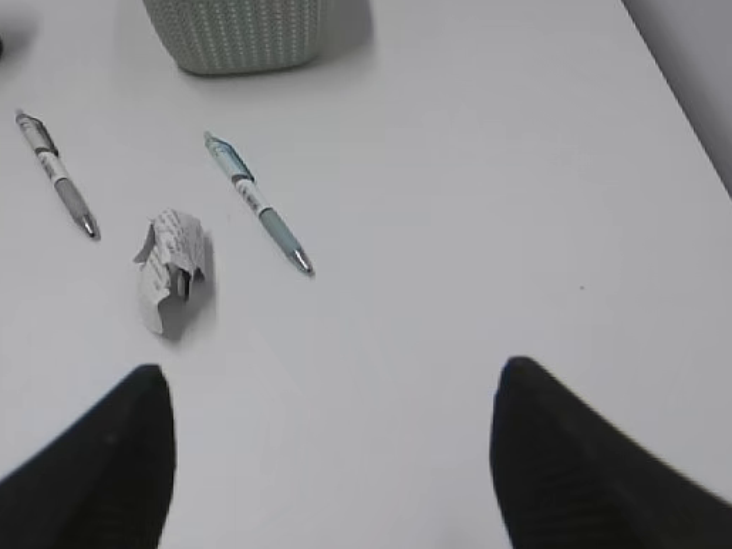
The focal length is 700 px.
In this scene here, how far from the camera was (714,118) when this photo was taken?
51.0cm

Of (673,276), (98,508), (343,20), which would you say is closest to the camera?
(98,508)

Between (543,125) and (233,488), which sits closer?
(233,488)

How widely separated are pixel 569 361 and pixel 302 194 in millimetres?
198

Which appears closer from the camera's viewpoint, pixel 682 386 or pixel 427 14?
pixel 682 386

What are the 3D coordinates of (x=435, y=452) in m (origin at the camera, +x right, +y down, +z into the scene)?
(0.035, 0.089, 0.353)

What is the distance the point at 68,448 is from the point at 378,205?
37.4 cm

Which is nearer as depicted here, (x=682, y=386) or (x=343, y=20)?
(x=682, y=386)

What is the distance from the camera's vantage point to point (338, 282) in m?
0.417

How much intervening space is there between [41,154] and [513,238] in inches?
12.68

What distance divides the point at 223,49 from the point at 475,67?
0.190 m

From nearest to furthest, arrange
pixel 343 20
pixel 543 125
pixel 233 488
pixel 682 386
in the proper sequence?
1. pixel 233 488
2. pixel 682 386
3. pixel 543 125
4. pixel 343 20

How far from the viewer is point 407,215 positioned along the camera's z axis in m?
0.448

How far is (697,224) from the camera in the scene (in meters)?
0.443

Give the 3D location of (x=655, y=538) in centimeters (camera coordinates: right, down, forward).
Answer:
(2.9, 2.6, 7.1)

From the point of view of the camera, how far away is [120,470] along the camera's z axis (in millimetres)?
93

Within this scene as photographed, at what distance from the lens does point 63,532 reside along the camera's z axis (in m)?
0.075

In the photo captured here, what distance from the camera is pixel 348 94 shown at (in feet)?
1.705

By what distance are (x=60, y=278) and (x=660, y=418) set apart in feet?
1.138

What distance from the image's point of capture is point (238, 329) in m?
0.397

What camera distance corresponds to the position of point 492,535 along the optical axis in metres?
0.329

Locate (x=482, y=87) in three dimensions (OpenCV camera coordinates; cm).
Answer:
(8.7, -14.0, 52.4)

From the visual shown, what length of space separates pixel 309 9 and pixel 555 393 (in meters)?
0.445
